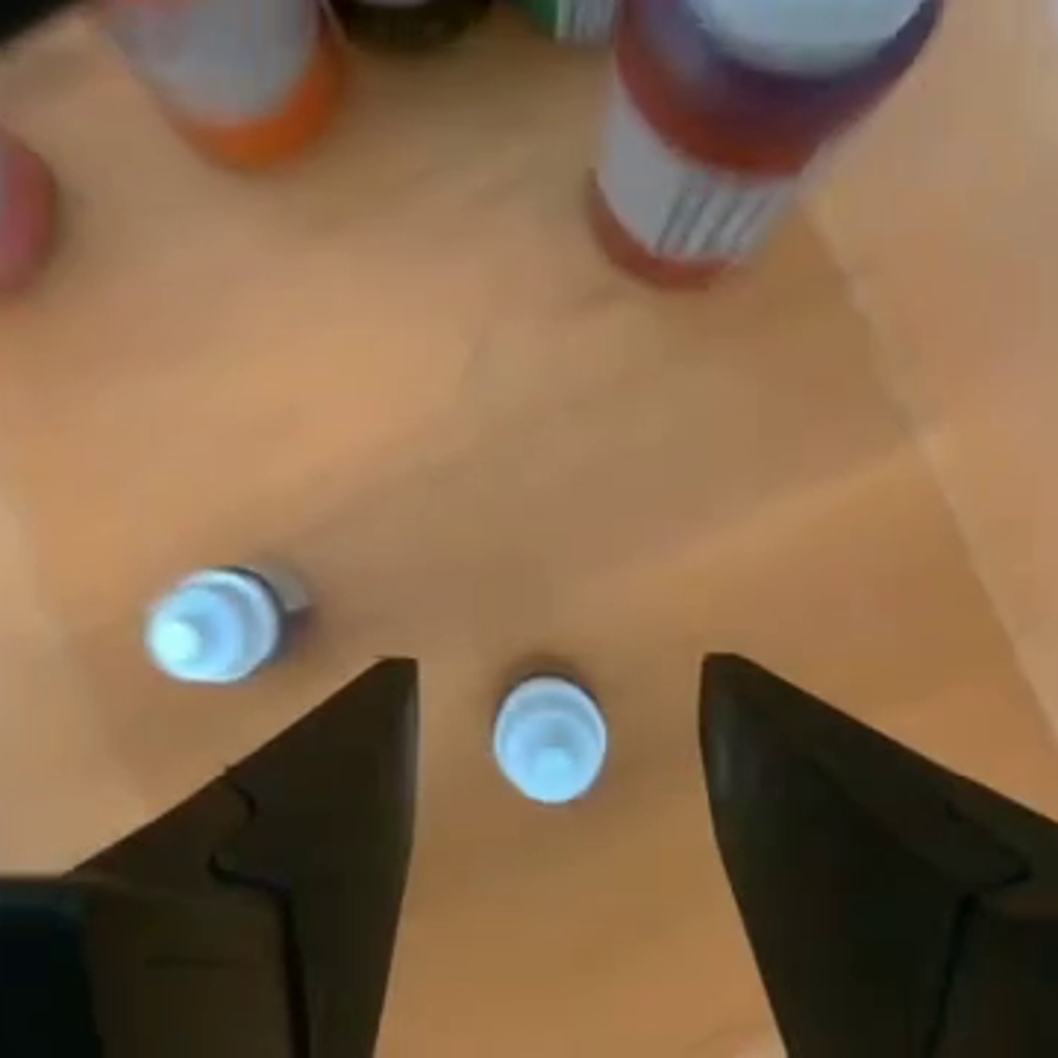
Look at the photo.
Going by the picture, should the twin @ x=218, y=624 be shifted left or right to make it less off-centre?
(A) right
(B) left
A
From the camera's view, which side of the tiny white-capped food coloring bottle @ x=545, y=739 faces away from the twin @ x=218, y=624, right or left, so a sideways reach there won't hit the twin @ x=218, y=624?
(A) left
(B) right
B
